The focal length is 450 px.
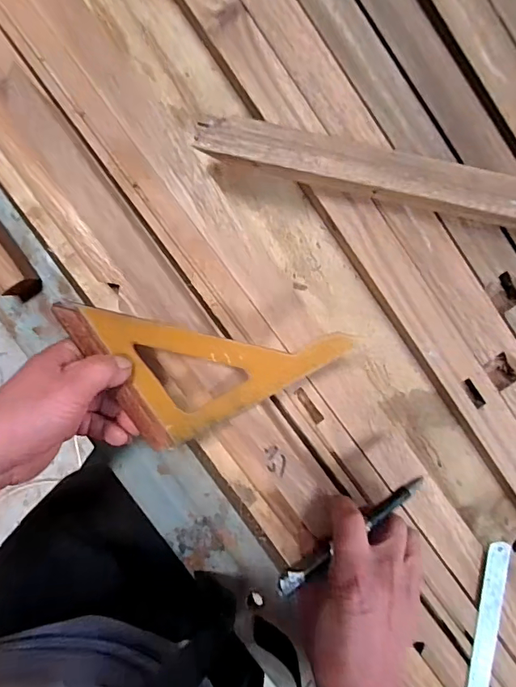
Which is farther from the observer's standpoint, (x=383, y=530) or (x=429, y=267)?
(x=429, y=267)

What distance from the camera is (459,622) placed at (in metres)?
0.420

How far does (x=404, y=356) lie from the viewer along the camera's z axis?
0.430m

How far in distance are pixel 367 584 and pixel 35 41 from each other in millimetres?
489

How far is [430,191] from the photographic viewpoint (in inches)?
13.44

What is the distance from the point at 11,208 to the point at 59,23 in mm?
162

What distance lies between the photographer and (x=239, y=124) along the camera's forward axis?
33.7 cm

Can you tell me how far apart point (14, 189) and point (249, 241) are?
8.69 inches

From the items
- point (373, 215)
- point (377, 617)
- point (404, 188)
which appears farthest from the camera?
point (373, 215)

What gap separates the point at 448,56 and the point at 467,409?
28.9 centimetres

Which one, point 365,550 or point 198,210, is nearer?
point 365,550

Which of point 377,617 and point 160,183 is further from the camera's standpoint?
point 160,183

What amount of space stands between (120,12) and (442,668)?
0.662m

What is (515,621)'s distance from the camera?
1.393 ft

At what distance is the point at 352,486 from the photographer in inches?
15.93

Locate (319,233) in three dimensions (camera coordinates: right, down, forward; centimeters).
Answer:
(5.6, -10.2, 42.0)

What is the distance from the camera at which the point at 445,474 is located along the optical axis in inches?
17.49

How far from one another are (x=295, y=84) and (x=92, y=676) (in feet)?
1.505

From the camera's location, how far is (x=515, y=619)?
425mm

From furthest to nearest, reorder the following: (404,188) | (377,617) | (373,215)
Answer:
(373,215)
(404,188)
(377,617)

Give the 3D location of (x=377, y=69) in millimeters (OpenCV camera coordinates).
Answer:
(96, -220, 365)

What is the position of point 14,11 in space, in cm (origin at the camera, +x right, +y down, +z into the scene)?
(-19.7, -26.9, 36.8)

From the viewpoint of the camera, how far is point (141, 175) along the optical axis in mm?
381
